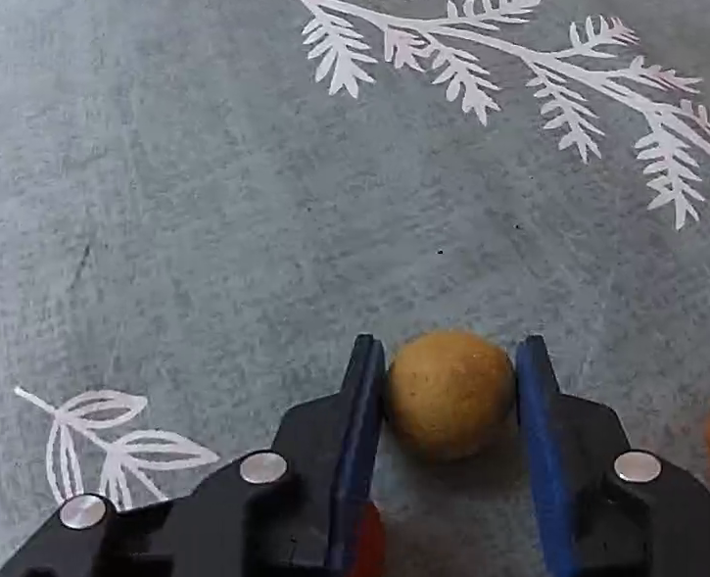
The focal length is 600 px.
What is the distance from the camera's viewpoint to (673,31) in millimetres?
198

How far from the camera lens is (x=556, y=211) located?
15.6 cm

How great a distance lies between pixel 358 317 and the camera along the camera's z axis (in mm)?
144

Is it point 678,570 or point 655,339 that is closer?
point 678,570

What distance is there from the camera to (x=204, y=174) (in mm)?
166

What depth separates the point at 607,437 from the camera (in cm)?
8.8

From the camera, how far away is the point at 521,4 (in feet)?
0.665

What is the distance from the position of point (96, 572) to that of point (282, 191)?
116mm

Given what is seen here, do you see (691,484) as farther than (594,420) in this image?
No

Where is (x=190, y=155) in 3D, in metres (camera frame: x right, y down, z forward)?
(-0.049, -0.037, 0.169)

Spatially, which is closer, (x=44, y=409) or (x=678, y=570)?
(x=678, y=570)

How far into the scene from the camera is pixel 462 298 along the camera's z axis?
0.145 meters

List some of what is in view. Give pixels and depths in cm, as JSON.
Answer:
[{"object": "tablecloth", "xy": [157, 150], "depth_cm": 17.1}, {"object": "brown fruit", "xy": [449, 395], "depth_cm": 11.2}]

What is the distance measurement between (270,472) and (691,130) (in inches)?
6.50

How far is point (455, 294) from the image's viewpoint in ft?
0.478

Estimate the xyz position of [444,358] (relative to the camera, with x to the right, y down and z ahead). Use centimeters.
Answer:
(1.7, 1.4, 11.5)

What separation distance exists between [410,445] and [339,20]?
14.8 cm

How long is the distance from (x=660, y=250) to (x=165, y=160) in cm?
14.3
